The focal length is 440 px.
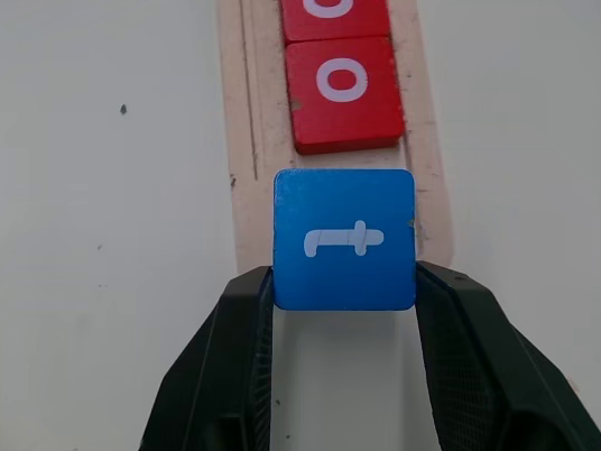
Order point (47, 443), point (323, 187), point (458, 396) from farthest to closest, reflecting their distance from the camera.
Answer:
1. point (47, 443)
2. point (323, 187)
3. point (458, 396)

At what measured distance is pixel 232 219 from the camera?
0.13m

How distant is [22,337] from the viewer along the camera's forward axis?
125mm

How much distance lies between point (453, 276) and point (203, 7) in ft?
0.38

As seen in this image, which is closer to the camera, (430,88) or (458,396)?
(458,396)

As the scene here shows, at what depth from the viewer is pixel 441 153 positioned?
0.14 metres

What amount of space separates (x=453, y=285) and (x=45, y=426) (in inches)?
4.61

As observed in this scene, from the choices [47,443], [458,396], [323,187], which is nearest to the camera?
[458,396]

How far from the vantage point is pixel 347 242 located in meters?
0.09

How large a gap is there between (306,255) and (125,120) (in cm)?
8.1

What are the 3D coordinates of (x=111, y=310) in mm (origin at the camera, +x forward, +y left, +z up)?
(128, 55, -25)

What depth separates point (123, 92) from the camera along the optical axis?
139 millimetres

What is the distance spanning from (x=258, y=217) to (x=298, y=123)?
3.0 cm

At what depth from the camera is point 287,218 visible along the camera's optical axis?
9.4cm

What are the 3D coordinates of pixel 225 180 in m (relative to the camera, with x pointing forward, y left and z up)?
(0.134, 0.023, 0.014)

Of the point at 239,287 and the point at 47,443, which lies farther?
the point at 47,443

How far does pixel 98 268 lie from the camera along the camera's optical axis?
0.13 metres

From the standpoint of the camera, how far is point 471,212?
0.444 ft

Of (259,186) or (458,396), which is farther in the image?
(259,186)

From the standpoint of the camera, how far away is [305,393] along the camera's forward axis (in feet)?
0.40

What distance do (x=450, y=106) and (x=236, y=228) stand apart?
7.8 centimetres

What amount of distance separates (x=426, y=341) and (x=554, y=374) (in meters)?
0.03

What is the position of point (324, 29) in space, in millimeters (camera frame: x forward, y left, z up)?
(135, -7, 59)
